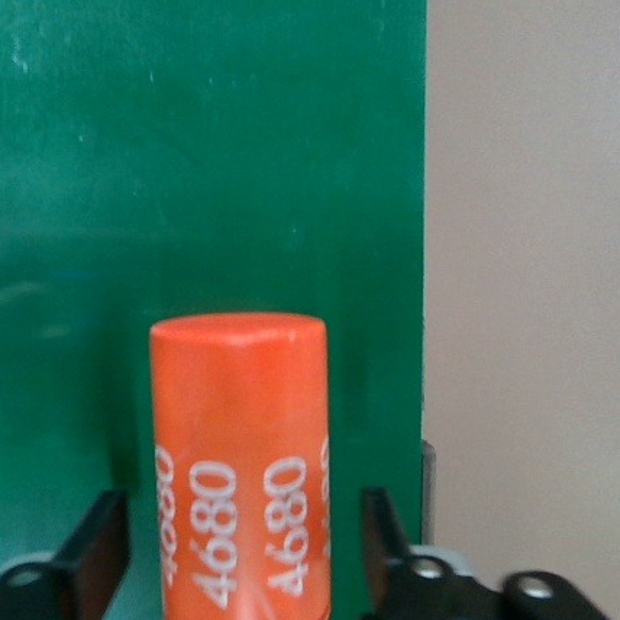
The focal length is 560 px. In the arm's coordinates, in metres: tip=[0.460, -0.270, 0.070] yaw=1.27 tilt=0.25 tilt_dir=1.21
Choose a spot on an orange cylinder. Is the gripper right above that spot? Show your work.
Orange cylinder: at (239, 378)
Going straight down, the gripper lands at: (246, 514)
Gap right in the picture ≈ -0.007 m
Gap up in the picture ≈ 0.049 m
Picture right, in the arm's axes = (cos(yaw), sin(yaw)) = (cos(1.27), sin(1.27)) = (0.296, 0.955)
Picture up, in the arm's axes = (-sin(yaw), cos(yaw)) = (-0.955, 0.296)
Move = gap right * picture right + gap up * picture up = -0.007 * (0.296, 0.955) + 0.049 * (-0.955, 0.296) = (-0.049, 0.008) m
New position = tip + move = (0.460, -0.270) + (-0.049, 0.008) = (0.411, -0.262) m
Length of the move = sqrt((-0.049)^2 + 0.008^2) = 0.050 m
Lined up (within 0.02 m)? 0.050 >= 0.02, so no
